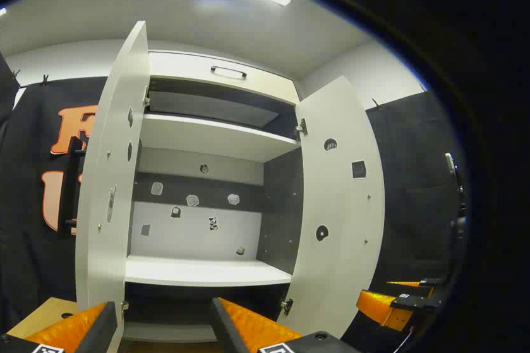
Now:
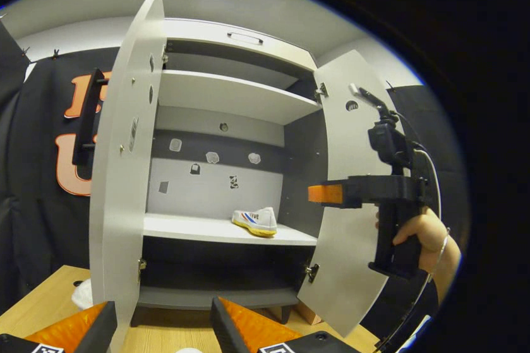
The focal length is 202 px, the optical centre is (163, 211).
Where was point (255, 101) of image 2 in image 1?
[234, 144]
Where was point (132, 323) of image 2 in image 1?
[118, 352]
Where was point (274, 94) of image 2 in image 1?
[253, 135]
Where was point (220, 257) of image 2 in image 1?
[201, 293]
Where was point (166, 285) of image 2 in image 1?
[149, 321]
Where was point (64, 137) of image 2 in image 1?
[50, 174]
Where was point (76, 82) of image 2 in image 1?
[63, 115]
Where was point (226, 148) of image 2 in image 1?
[206, 190]
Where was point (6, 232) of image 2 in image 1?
out of view
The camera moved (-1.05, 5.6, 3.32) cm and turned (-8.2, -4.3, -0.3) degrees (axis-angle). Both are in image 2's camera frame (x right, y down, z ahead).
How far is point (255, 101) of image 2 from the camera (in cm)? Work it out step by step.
Same point in image 1: (234, 144)
Lens distortion: too large to triangulate
Depth by eye: about 45.7 cm
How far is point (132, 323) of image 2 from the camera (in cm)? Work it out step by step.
Same point in image 1: (118, 352)
Lens distortion: too large to triangulate
Depth by eye: about 45.7 cm
